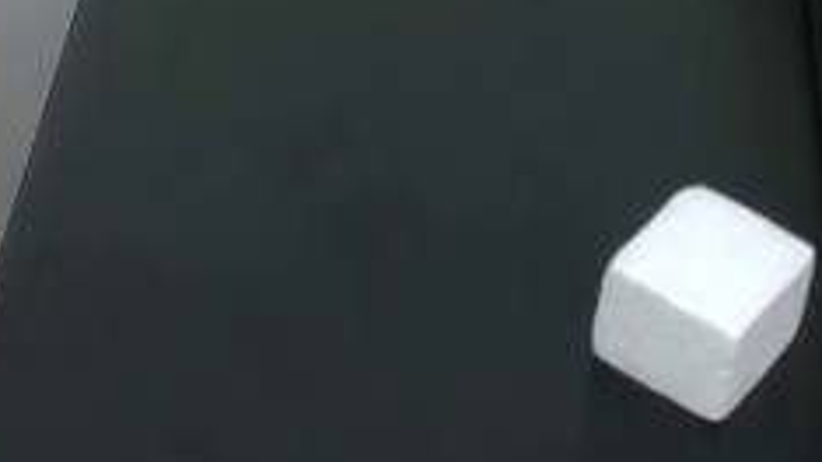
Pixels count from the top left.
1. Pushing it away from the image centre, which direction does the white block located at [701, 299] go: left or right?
right
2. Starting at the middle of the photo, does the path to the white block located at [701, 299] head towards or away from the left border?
away from
